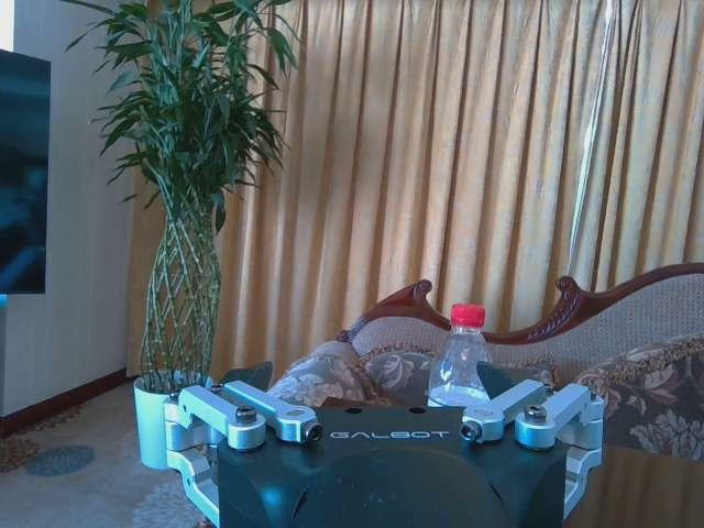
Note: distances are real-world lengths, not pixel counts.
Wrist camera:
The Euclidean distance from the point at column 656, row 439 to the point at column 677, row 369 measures 0.24 metres.
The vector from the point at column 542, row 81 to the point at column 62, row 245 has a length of 2.58 metres.
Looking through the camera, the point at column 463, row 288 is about 2.30 metres away.
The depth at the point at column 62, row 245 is 2.18 metres.
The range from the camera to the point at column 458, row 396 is 0.40 metres.
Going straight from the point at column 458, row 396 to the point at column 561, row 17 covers 2.41 metres.
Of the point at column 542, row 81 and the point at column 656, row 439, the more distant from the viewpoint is the point at column 542, row 81.
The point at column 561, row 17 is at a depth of 2.14 metres.
